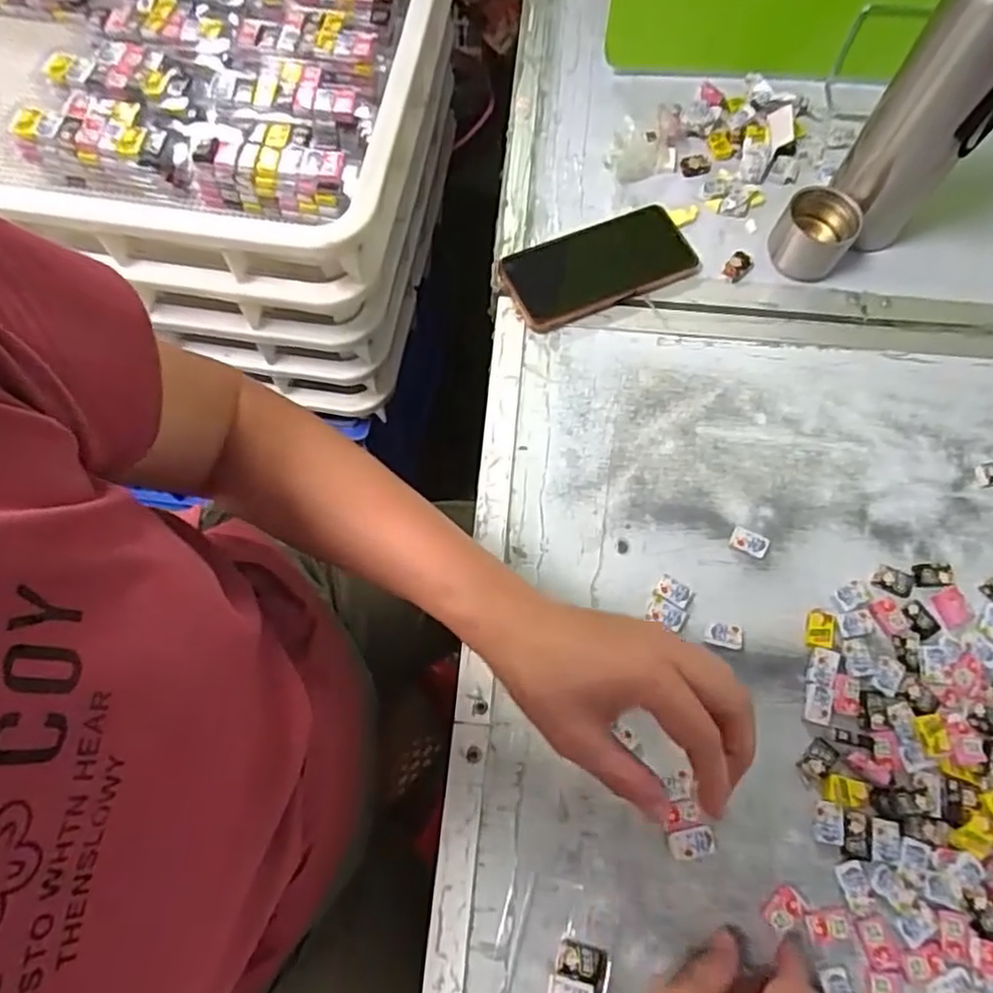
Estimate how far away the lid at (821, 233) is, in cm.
59.1
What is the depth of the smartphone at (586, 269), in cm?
59.5
